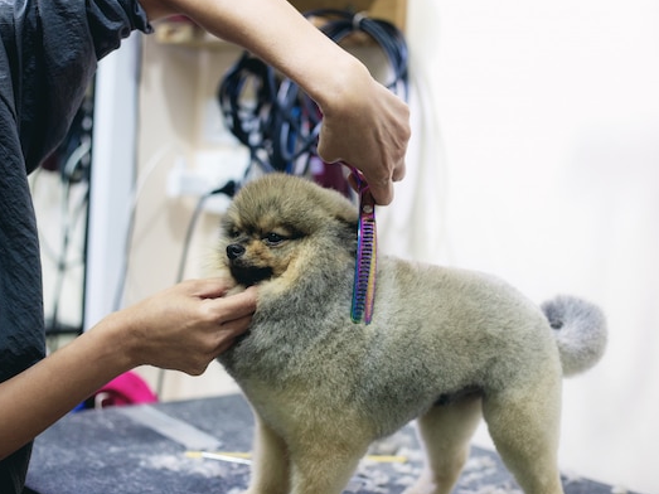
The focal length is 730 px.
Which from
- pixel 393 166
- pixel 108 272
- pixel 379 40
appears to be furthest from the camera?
pixel 108 272

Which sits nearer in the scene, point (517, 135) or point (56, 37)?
point (56, 37)

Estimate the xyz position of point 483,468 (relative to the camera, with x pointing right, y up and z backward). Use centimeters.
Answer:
(23, -33, -111)

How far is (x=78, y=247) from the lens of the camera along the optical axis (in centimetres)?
191

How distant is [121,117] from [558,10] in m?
1.09

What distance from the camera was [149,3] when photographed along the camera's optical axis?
0.79 metres

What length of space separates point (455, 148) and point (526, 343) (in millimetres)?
519

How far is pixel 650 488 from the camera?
101 centimetres

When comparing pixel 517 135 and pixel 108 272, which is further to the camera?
pixel 108 272

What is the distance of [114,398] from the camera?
4.97ft

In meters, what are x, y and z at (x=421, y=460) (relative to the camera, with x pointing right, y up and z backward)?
(0.14, -0.34, -1.15)

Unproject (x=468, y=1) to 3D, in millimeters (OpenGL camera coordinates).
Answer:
(223, 394, -1180)

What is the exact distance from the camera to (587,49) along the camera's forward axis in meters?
1.05

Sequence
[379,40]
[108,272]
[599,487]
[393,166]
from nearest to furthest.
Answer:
1. [393,166]
2. [599,487]
3. [379,40]
4. [108,272]

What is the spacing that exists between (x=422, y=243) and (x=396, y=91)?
268 mm

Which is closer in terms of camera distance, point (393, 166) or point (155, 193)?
point (393, 166)

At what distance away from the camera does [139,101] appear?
5.91 ft

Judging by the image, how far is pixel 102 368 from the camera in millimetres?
707

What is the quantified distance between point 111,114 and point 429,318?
4.09 ft

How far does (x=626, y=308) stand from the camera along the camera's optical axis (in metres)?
1.04

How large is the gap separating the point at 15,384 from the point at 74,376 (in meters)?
0.05

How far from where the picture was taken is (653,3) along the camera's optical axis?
98 centimetres

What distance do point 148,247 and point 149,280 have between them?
0.27 feet
